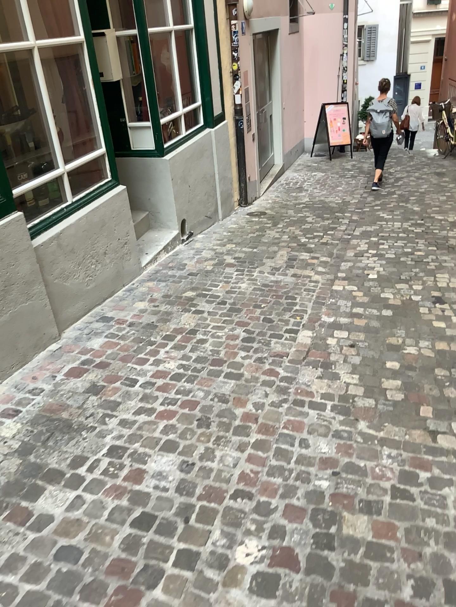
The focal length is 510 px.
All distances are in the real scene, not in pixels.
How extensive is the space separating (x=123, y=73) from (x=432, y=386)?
11.9 ft

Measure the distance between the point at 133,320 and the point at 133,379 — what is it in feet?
2.48

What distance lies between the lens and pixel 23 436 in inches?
90.5

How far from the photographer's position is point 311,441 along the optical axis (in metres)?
2.25

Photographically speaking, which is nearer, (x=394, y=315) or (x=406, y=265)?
(x=394, y=315)

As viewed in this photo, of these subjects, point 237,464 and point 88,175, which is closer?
point 237,464

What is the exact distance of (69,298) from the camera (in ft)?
10.8

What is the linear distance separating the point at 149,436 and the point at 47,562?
2.30 feet

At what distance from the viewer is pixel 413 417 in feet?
7.78

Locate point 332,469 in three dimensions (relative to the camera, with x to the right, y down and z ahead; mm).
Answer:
(433, 710, 2076)

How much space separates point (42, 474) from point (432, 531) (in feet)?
4.95

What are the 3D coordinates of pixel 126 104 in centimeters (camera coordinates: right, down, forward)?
(-91, -174, 457)

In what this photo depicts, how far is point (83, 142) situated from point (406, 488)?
9.93 feet

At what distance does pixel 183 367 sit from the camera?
9.37ft

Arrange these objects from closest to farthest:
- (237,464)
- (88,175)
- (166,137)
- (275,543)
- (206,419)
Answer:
(275,543), (237,464), (206,419), (88,175), (166,137)

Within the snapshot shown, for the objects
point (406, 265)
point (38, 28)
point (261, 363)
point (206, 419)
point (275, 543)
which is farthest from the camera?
point (406, 265)

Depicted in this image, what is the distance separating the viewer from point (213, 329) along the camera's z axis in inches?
129

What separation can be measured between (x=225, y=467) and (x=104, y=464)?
510 mm

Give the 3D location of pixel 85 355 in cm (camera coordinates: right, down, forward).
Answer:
(-84, 35, 299)

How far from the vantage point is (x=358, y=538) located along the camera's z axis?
1757 millimetres

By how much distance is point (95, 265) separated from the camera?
3588 millimetres

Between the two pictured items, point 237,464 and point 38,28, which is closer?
point 237,464

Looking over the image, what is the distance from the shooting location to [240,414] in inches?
96.3
